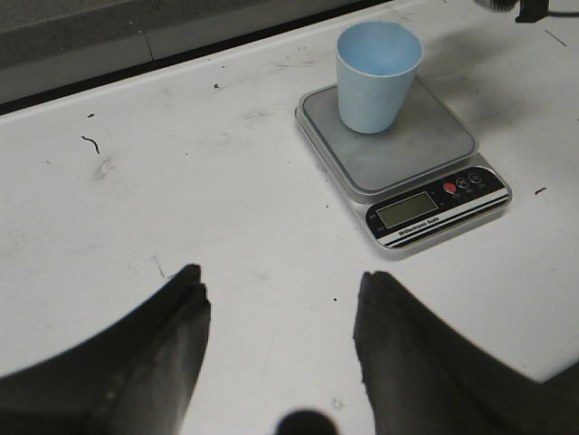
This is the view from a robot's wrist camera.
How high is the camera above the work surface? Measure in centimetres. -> 36.5 centimetres.
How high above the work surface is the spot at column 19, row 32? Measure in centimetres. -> 9.1 centimetres.
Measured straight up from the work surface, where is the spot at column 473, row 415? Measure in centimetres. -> 29.2 centimetres.
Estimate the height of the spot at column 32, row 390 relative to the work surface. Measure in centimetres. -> 29.9 centimetres.
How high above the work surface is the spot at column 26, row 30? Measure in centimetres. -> 9.1 centimetres.
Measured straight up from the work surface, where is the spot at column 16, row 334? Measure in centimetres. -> 0.0 centimetres.
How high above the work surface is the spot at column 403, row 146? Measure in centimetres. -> 3.7 centimetres.
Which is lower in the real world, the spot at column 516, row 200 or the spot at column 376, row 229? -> The spot at column 516, row 200.
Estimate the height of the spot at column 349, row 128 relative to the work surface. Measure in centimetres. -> 3.9 centimetres.
